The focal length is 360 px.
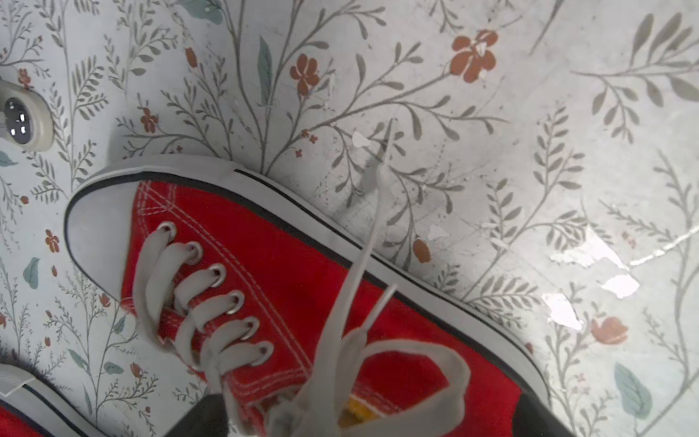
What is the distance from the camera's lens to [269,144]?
18.3 cm

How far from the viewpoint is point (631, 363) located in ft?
0.456

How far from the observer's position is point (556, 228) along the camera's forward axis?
0.139 meters

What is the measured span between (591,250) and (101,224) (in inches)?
8.56

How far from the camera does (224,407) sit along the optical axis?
9.8 centimetres

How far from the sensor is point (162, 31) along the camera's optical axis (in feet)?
0.636

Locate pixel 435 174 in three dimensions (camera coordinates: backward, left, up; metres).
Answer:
(-0.153, -0.038, 0.018)

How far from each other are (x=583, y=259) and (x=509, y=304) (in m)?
0.034

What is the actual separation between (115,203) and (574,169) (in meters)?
0.199

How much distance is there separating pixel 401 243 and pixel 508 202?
5.0 cm

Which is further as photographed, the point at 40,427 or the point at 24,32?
the point at 40,427

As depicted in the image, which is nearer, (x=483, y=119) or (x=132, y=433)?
(x=483, y=119)

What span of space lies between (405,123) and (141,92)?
0.513ft

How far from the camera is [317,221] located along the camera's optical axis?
168 millimetres

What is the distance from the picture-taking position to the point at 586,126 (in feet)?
0.417

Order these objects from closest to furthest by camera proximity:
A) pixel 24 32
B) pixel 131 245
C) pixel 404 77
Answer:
pixel 404 77 < pixel 131 245 < pixel 24 32

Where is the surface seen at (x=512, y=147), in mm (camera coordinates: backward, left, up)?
(-138, -65, 26)

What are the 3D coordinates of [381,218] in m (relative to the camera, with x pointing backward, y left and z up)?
(-0.168, -0.016, 0.000)

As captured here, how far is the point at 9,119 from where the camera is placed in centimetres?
24.6

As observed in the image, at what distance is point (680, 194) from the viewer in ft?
0.395

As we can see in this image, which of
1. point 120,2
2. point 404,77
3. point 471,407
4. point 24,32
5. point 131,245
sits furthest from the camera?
point 24,32

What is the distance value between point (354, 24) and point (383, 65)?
0.021 m

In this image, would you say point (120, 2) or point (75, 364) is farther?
point (75, 364)
